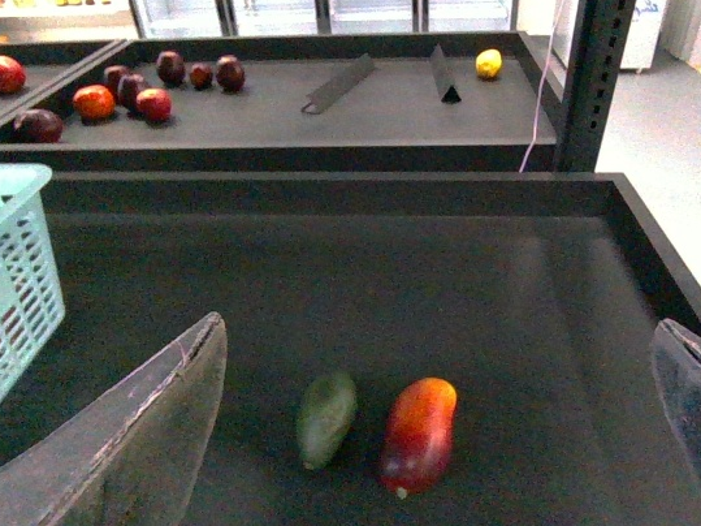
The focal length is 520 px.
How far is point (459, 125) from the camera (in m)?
1.127
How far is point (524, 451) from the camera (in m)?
0.500
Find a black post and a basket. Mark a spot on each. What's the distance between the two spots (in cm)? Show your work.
Black post: at (604, 31), depth ≈ 71.3 cm
Basket: at (12, 277), depth ≈ 53.4 cm
Gap in the image plane ≈ 75.9 cm
Depth gap = 71.3 - 53.4 = 17.9 cm
Straight-line distance = √(gap in the image plane² + depth gap²) = √(75.9² + 17.9²) = 78.0 cm
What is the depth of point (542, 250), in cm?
77.3
